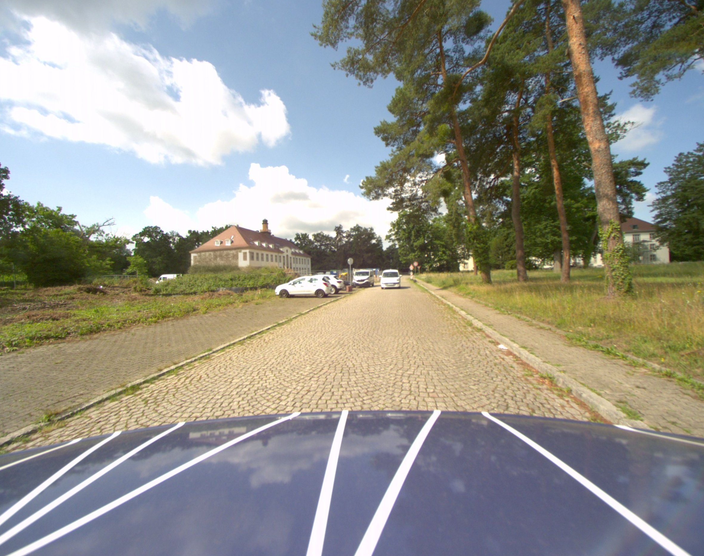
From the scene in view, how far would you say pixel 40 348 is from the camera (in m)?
6.72

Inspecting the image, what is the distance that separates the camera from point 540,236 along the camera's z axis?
47.9 metres

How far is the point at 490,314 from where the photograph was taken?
9.62 meters

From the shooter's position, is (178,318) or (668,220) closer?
(178,318)

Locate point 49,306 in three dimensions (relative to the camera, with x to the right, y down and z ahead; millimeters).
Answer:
(-21170, 1986, 18590)

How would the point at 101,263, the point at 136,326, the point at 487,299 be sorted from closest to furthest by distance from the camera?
the point at 136,326 → the point at 487,299 → the point at 101,263

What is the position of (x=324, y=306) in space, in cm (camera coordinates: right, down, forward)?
(-143, 148, 1428)

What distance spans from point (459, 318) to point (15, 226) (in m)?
63.9

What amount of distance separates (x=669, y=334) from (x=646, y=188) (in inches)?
2450

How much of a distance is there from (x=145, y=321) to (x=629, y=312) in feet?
46.6

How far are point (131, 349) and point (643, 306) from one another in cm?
1355

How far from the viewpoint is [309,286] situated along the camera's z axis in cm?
1832

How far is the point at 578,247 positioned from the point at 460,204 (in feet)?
78.3

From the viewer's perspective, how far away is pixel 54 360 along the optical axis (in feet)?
19.0

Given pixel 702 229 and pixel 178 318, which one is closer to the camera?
pixel 178 318

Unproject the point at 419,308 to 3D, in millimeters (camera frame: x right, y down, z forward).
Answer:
(2933, 1344, 11939)

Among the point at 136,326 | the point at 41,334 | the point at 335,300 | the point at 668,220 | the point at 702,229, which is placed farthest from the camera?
the point at 668,220

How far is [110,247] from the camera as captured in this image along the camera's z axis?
58.7m

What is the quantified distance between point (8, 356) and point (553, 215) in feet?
190

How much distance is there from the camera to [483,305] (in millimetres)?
11636

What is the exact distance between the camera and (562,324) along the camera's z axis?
6666 mm

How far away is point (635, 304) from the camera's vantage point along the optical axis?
7.76 metres

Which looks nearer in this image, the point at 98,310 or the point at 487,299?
the point at 487,299
